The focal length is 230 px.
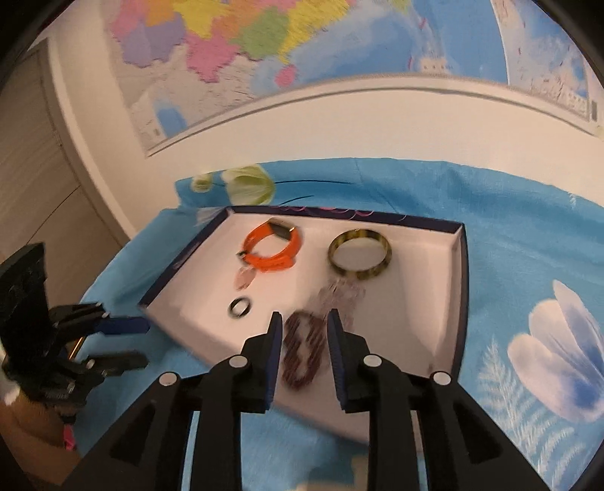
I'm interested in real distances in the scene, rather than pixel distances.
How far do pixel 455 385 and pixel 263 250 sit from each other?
0.234m

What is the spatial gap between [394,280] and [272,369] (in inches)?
5.65

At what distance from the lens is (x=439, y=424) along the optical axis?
0.149ft

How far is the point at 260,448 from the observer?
0.119 metres

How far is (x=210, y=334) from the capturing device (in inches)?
7.88

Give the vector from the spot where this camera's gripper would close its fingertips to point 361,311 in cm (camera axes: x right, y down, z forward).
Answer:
(4.5, 0.3, 4.8)

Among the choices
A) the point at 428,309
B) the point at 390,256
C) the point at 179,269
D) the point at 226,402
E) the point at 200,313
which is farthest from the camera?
the point at 179,269

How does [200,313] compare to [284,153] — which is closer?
[200,313]

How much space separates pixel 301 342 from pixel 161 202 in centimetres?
74.6

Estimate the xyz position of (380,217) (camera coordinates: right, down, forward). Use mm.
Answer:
(76, -43, 215)

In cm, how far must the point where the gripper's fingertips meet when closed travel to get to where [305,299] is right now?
7.2

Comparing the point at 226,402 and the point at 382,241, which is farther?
the point at 382,241

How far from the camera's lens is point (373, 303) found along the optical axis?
17.9 cm

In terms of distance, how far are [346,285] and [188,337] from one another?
0.161 m

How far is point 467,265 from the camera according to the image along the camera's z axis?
143 millimetres

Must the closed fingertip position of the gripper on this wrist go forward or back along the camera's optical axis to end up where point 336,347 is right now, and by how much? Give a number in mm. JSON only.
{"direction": "back", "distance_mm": 39}

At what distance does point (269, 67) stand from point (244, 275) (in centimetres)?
28.1

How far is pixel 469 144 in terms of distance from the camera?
0.195m

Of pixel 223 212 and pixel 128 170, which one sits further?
pixel 128 170

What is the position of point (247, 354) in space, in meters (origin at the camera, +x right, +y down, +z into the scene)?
(-0.022, 0.037, 0.084)

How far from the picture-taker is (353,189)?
0.292m

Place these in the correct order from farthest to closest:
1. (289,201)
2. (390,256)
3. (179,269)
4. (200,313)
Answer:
(289,201) > (179,269) > (200,313) > (390,256)

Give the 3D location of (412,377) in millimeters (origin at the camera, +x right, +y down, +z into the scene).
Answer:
(38, 41, 67)

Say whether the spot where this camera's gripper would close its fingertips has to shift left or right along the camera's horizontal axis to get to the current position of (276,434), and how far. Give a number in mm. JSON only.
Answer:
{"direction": "left", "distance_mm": 19}

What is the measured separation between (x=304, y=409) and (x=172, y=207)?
0.720 meters

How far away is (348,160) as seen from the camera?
287 mm

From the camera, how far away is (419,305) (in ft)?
0.542
